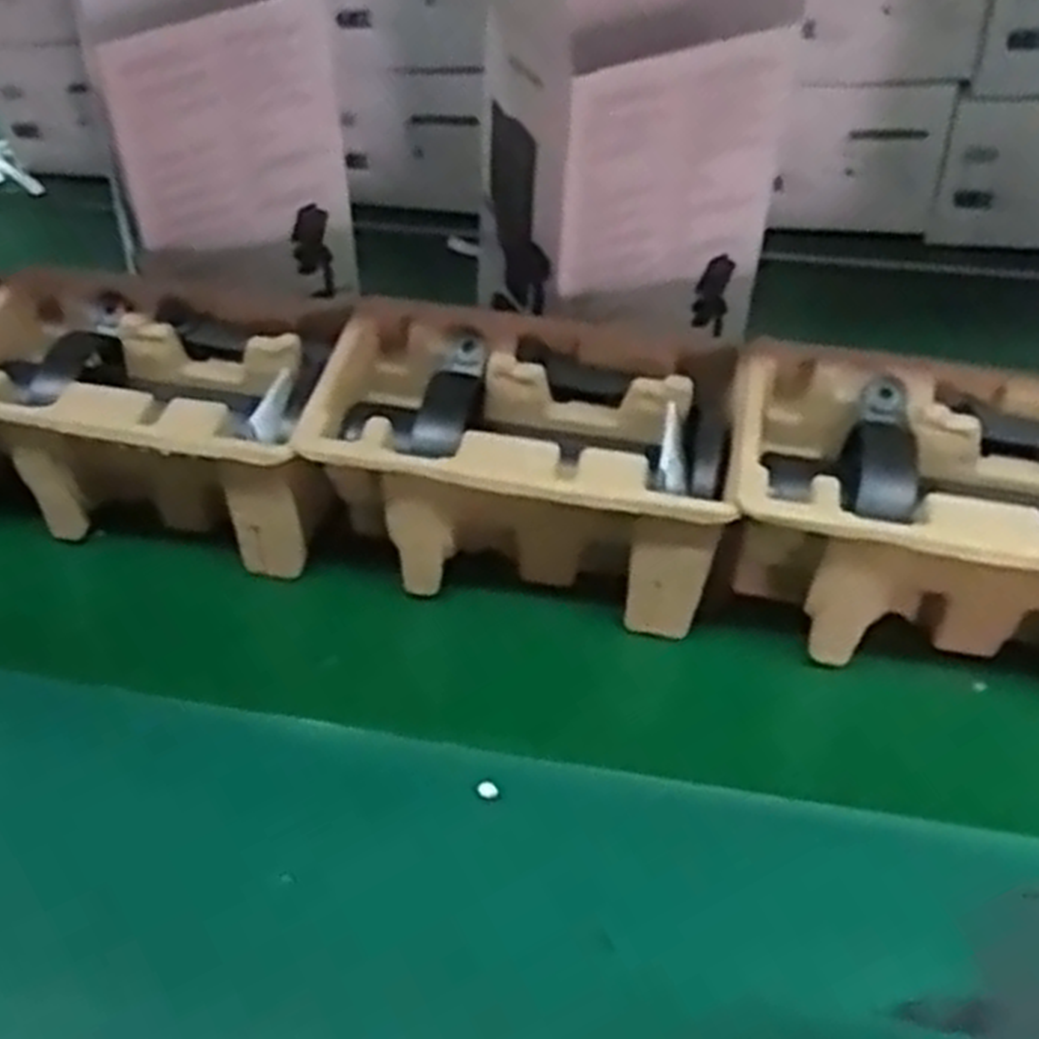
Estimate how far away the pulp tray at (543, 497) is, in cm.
64.1
